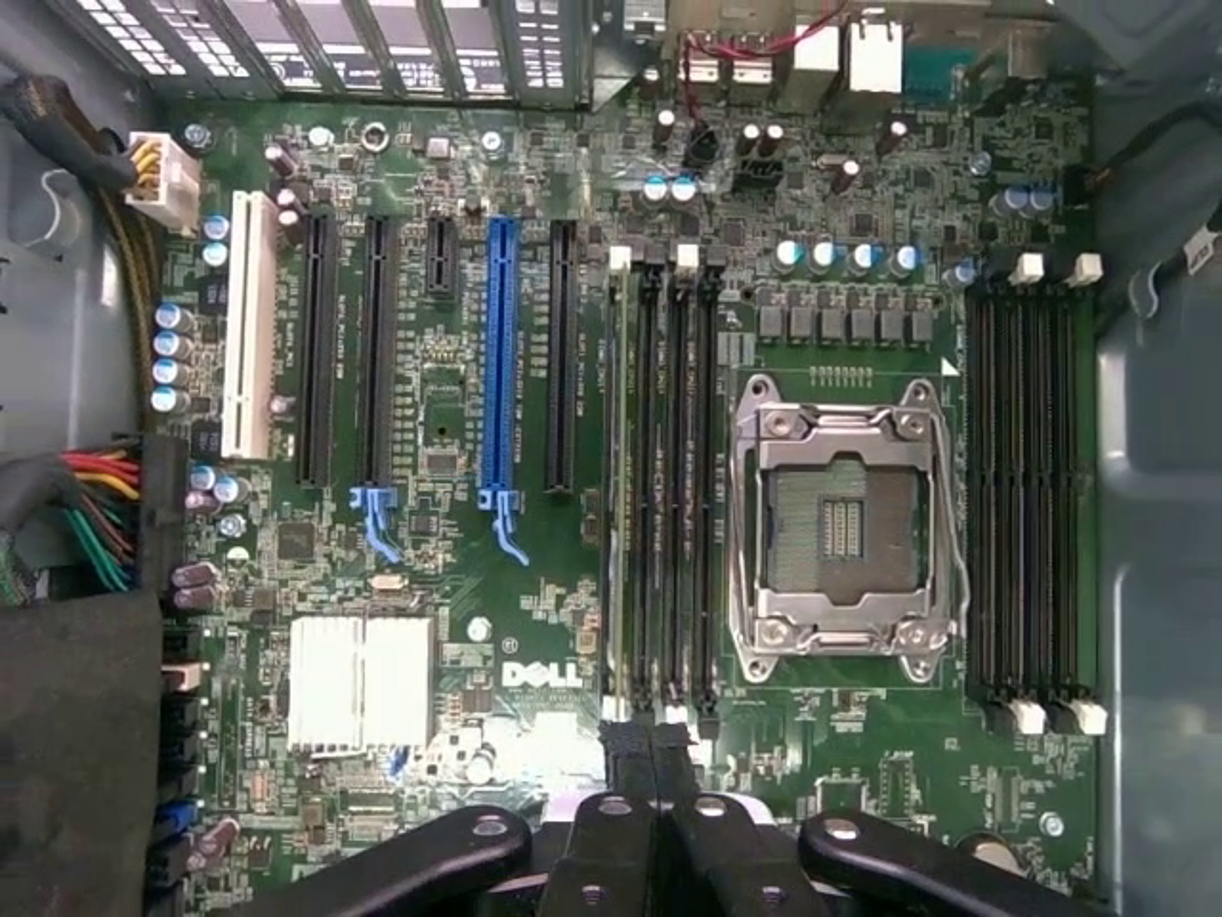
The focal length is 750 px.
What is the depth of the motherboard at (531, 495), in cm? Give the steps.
True size ≈ 30.1 cm
Opposite edges: (190, 505), (1089, 481)
Size in the image = √((1089 − 190)² + (505 − 481)²) = 899 px
Distance = focal length × true size ÷ size in the image = 750 × 30.1 ÷ 899 = 25.1 cm
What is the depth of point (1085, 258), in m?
0.24
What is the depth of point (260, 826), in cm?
24.5
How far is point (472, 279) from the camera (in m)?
0.26
